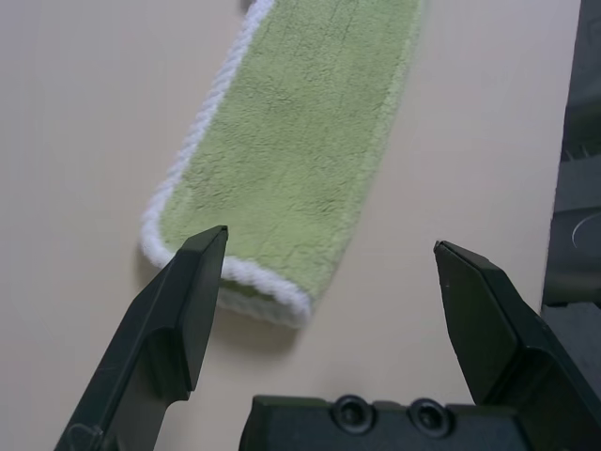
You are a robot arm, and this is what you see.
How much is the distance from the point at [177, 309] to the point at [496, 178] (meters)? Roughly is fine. Looks like 0.19 m.
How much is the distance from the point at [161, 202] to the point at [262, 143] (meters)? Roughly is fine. Looks like 0.06 m.
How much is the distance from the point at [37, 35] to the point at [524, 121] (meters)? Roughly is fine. Looks like 0.31 m.
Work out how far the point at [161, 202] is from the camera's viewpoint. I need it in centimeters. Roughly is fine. Maybe 19 cm.
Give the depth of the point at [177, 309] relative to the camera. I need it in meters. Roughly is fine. About 0.08 m from the camera.
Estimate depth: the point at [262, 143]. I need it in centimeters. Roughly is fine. It's roughly 20 cm from the lens.
